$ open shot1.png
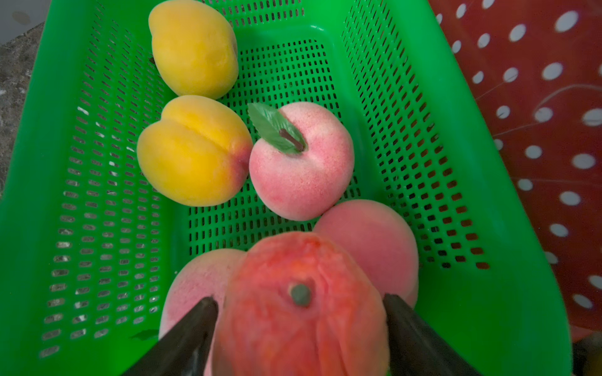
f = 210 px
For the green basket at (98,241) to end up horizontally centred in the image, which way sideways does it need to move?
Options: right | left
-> right
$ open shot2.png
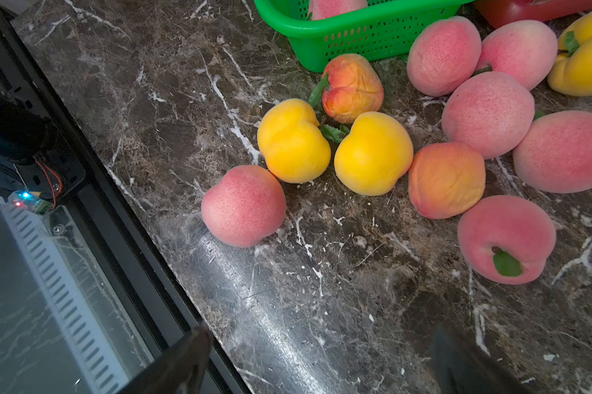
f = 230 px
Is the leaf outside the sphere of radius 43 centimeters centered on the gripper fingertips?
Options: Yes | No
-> No
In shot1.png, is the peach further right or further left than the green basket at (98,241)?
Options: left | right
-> right
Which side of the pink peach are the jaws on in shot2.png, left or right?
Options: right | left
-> right
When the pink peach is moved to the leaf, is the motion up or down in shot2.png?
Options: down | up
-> down
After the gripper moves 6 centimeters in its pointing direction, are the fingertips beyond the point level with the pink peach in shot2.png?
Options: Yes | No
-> No
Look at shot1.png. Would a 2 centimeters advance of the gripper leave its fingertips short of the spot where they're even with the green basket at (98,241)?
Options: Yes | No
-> Yes
